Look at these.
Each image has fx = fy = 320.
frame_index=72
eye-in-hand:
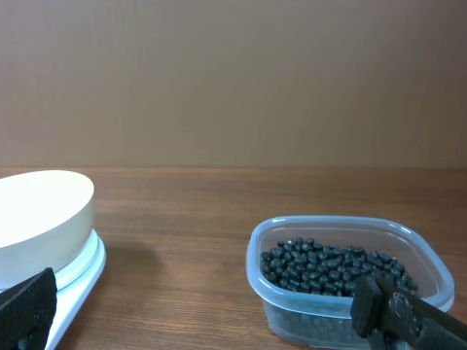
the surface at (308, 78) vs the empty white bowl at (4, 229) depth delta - 191 millimetres
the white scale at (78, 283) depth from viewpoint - 322 millimetres
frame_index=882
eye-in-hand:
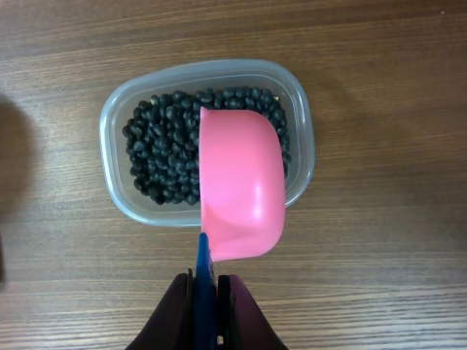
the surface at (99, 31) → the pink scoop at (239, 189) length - 273 millimetres
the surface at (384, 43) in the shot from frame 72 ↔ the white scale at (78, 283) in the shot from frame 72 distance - 562 millimetres
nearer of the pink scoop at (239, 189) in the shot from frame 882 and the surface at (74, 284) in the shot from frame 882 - The pink scoop at (239, 189) in the shot from frame 882
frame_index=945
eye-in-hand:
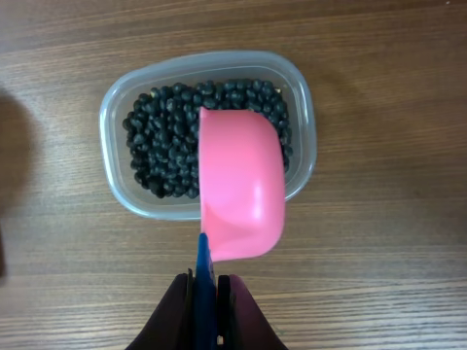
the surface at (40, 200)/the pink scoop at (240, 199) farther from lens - The surface at (40, 200)
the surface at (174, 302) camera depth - 72 millimetres
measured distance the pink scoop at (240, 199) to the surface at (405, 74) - 256 millimetres
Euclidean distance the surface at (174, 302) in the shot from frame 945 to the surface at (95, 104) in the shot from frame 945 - 285 millimetres
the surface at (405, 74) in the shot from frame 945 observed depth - 300 millimetres
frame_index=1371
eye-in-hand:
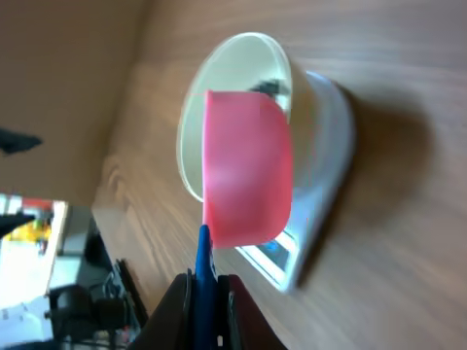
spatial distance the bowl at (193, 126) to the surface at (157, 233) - 317 millimetres
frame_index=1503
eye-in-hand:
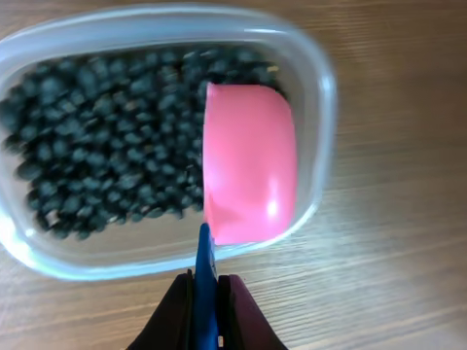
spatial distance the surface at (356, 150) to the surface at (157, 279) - 194 millimetres
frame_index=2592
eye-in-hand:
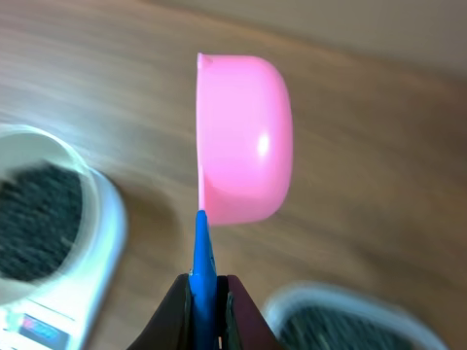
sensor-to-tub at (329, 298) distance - 284 millimetres
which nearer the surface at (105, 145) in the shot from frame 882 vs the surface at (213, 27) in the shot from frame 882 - The surface at (105, 145) in the shot from frame 882
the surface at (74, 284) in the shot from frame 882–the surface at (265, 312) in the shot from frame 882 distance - 201 millimetres
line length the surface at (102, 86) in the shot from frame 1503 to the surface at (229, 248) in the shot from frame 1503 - 169 millimetres
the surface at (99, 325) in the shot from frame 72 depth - 304 millimetres
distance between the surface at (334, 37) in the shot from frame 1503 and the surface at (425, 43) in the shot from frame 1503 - 75 millimetres
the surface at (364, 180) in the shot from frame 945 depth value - 308 millimetres
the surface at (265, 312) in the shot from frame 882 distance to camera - 319 millimetres
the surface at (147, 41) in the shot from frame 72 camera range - 548 millimetres
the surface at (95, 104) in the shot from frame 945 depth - 307 millimetres
